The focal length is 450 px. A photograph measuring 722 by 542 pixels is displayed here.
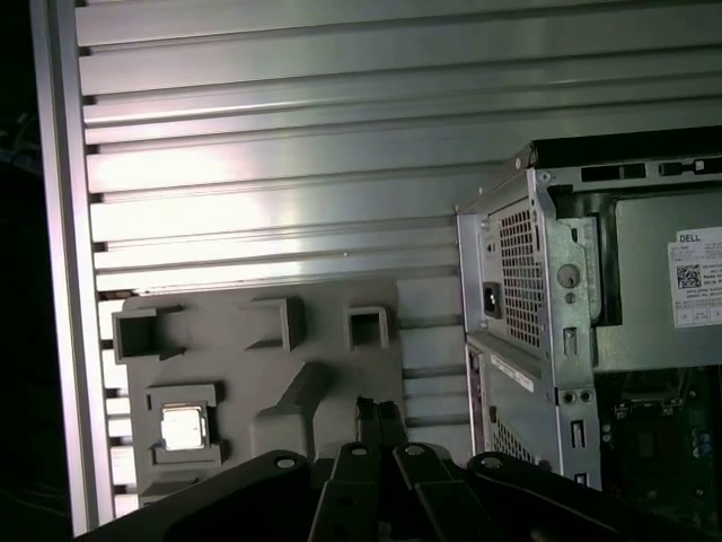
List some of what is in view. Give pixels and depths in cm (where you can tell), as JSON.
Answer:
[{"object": "cpu", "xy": [183, 427], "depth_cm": 34.1}, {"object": "case", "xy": [531, 282]}, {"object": "grey holder", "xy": [226, 338], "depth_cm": 35.3}]

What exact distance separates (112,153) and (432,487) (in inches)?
14.71

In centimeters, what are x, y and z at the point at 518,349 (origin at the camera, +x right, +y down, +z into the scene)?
(9.3, 4.1, 26.0)

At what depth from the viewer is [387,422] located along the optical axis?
0.475 ft

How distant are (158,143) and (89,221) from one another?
86 mm

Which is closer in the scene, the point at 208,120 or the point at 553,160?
the point at 553,160

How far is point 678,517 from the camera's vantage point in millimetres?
338

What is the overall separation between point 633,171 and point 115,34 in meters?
0.39

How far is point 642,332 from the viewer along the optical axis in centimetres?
19.5

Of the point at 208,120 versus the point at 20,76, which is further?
the point at 20,76

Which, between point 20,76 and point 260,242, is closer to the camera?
point 260,242

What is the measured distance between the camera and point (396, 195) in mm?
354

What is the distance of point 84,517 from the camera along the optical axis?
14.27 inches

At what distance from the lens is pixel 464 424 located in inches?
13.93

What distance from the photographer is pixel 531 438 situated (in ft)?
0.71

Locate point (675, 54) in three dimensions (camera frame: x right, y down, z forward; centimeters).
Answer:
(24.6, -17.4, 34.3)

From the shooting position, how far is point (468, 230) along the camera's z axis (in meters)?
0.34

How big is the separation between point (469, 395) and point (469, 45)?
0.27 meters
